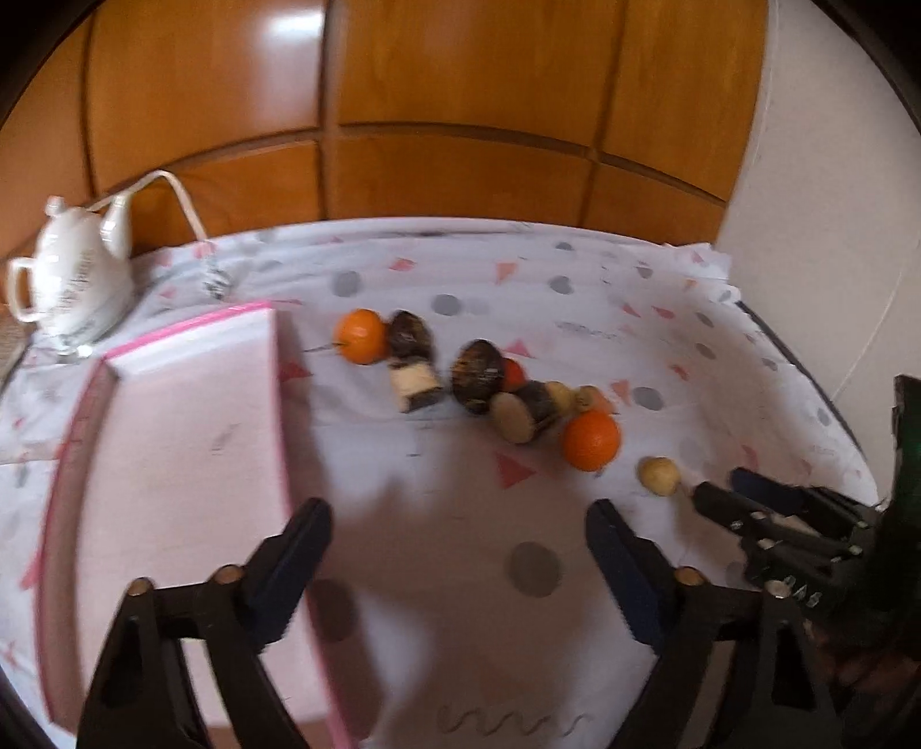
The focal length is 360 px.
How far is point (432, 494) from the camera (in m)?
0.189
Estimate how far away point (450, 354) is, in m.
0.281
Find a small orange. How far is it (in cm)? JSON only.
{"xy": [590, 443], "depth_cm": 19.6}
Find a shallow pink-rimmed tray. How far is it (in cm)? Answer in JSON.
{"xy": [171, 482], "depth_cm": 16.0}
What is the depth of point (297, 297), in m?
0.301
